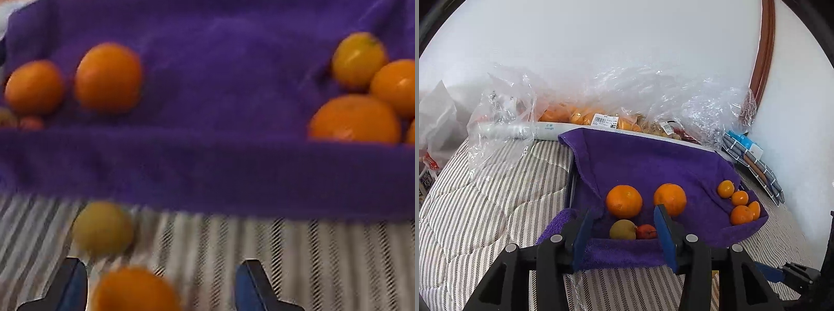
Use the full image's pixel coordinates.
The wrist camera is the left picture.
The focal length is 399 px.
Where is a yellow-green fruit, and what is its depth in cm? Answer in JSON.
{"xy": [103, 228], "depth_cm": 16.2}
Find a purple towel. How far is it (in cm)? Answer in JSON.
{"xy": [217, 154], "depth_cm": 15.9}
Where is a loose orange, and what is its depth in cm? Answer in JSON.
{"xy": [136, 308], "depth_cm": 12.7}
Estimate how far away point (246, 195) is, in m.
0.16
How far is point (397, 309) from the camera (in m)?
0.12
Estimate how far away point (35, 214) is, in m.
0.20
